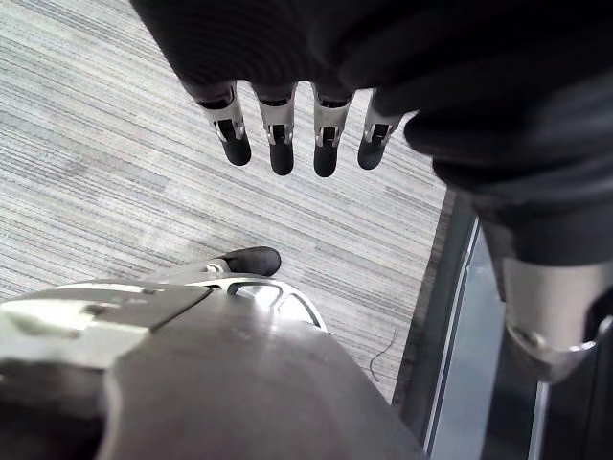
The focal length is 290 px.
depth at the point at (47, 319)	13.4cm
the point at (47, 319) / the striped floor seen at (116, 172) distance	51.6cm
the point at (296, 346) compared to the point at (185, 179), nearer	The point at (296, 346)
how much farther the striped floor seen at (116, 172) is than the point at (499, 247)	47.7cm
